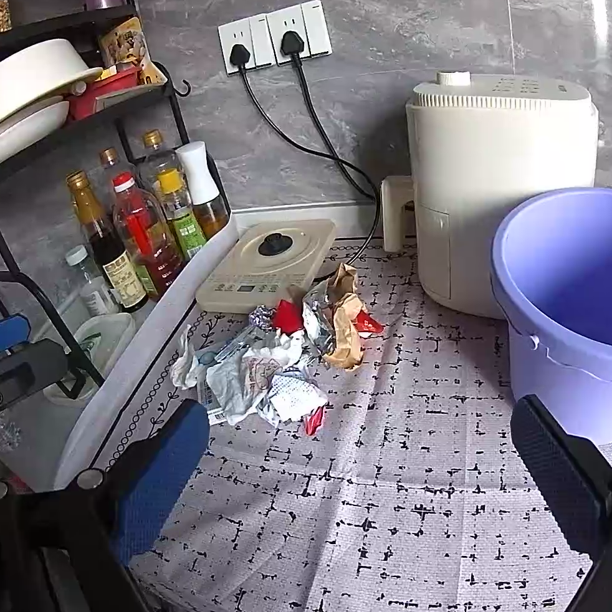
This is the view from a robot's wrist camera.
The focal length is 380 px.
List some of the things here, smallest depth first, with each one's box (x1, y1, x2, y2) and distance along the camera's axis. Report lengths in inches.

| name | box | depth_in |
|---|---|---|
| white air fryer | [382, 72, 598, 318] | 12.4 |
| crumpled wrapper | [302, 262, 365, 370] | 15.7 |
| crumpled wrapper | [170, 325, 204, 390] | 15.9 |
| sauce bottle | [113, 171, 184, 297] | 19.7 |
| sauce bottle | [66, 171, 147, 312] | 20.1 |
| sauce bottle | [65, 245, 119, 317] | 20.8 |
| sauce bottle | [90, 147, 125, 209] | 21.5 |
| sauce bottle | [157, 168, 206, 260] | 22.0 |
| sauce bottle | [138, 129, 179, 199] | 22.4 |
| sauce bottle | [176, 141, 229, 240] | 24.5 |

